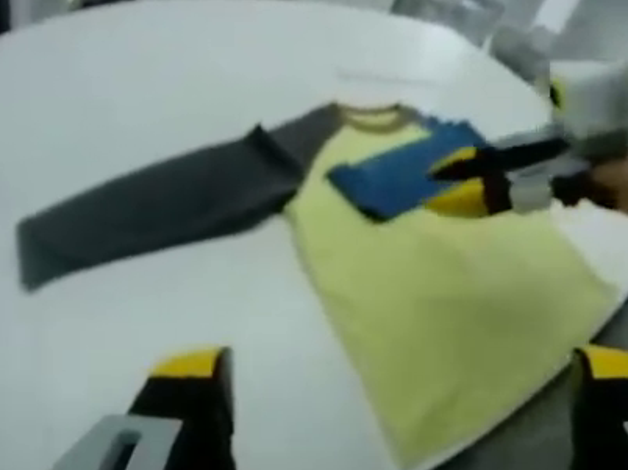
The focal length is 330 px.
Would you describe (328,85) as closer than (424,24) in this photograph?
Yes

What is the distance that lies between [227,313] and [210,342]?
0.029 metres

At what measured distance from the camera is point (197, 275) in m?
0.272

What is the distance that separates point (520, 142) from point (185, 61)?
54.9 cm

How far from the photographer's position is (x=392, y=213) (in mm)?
352

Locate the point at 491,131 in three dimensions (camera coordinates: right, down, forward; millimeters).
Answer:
(331, -198, 544)

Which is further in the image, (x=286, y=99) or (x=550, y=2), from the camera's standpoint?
(x=550, y=2)

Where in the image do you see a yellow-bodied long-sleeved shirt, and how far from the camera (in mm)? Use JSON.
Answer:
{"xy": [442, 300], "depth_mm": 290}

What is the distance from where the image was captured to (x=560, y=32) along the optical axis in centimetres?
292.0

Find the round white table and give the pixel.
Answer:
(77, 316)

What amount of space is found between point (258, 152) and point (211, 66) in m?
0.259

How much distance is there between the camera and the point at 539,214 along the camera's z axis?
1.326 ft

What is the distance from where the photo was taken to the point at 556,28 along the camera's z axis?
2.866 m

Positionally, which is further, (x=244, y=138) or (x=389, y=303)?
(x=244, y=138)

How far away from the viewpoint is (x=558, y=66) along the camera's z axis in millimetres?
175

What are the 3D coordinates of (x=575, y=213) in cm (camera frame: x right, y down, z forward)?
(43.2, -3.1, 42.8)

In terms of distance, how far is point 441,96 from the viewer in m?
0.602

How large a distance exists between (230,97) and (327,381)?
0.400 metres

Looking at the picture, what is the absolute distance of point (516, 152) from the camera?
23.4cm
